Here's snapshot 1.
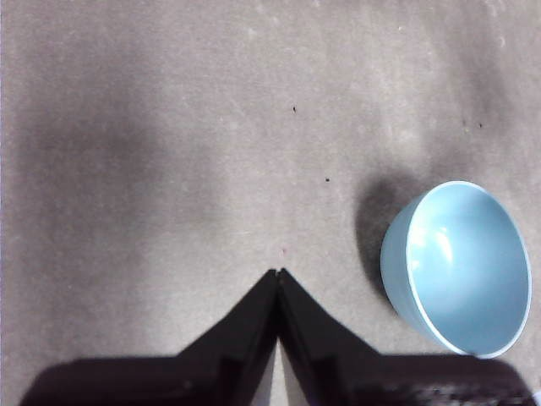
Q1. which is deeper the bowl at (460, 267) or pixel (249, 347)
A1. bowl at (460, 267)

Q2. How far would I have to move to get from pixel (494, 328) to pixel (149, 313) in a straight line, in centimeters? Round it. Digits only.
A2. 23

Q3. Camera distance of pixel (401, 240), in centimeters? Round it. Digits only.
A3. 25

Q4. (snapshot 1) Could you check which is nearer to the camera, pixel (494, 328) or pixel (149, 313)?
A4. pixel (149, 313)

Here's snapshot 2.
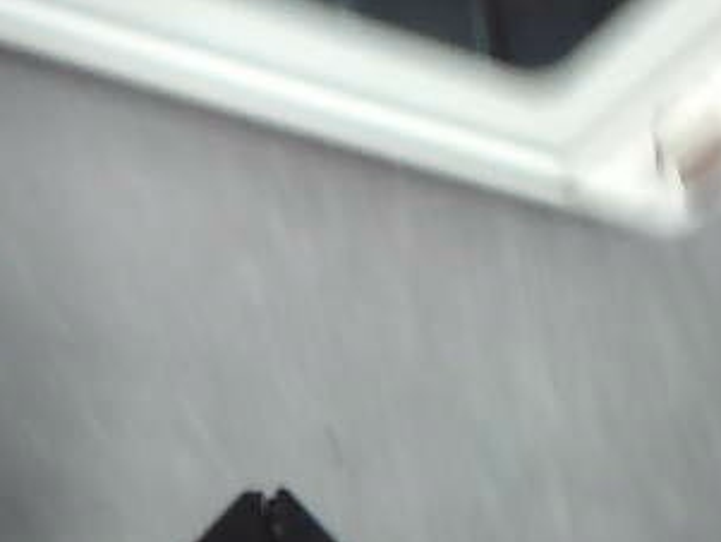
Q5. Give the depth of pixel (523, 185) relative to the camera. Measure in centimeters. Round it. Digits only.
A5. 45

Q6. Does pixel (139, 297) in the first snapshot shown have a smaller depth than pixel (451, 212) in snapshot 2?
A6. yes

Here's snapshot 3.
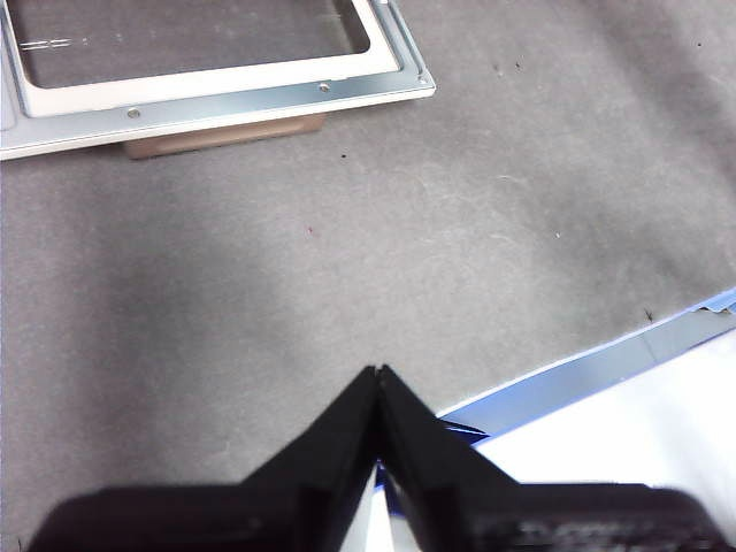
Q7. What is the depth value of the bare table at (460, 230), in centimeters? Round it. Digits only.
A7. 40

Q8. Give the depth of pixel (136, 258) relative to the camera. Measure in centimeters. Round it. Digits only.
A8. 32

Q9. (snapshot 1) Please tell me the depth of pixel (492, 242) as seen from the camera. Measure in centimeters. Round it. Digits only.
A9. 30

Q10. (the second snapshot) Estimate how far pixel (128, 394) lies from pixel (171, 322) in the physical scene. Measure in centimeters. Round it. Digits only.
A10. 3

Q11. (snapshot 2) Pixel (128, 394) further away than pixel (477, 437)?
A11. no

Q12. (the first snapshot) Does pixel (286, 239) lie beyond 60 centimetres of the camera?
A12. no

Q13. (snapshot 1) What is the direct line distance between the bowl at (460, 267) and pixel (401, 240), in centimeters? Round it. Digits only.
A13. 10

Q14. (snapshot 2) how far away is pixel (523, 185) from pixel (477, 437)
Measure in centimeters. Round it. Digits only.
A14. 11

